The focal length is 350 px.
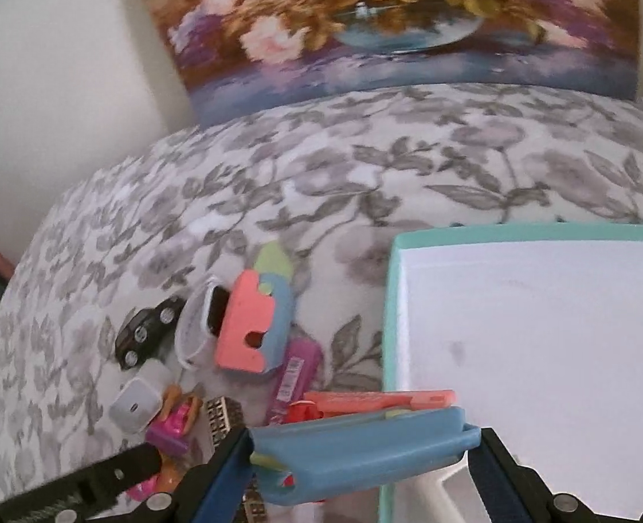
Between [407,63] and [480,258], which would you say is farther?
[407,63]

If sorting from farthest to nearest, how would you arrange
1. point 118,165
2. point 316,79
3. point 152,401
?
1. point 118,165
2. point 316,79
3. point 152,401

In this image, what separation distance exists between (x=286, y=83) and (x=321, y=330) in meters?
0.34

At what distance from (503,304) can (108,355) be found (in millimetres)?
320

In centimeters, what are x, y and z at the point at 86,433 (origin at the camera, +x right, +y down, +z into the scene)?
(-21.2, 13.4, 23.1)

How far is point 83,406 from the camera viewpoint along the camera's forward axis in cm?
25.1

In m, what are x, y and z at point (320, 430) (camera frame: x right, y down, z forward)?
(-0.001, 0.045, 0.087)

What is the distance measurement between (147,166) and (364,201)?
0.39 meters

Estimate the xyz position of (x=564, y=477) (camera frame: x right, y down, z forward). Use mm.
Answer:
(117, 99, 115)

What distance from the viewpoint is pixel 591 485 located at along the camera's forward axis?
107mm

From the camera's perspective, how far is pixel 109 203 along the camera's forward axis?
47.3 cm

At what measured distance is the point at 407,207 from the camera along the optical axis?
9.96 inches

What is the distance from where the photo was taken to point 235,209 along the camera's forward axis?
32.2cm

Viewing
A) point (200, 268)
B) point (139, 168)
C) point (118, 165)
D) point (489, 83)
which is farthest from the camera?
point (118, 165)

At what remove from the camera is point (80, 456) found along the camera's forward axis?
220 millimetres

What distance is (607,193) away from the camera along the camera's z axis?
0.21 m

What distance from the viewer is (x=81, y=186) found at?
0.62m

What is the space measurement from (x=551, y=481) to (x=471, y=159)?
0.792 ft

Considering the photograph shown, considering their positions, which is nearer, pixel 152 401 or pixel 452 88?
pixel 152 401

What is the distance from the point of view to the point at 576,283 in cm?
17.2

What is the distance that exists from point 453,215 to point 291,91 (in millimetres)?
298

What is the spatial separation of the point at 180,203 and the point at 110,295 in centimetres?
12.5

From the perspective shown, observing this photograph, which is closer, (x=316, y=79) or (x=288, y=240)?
(x=288, y=240)
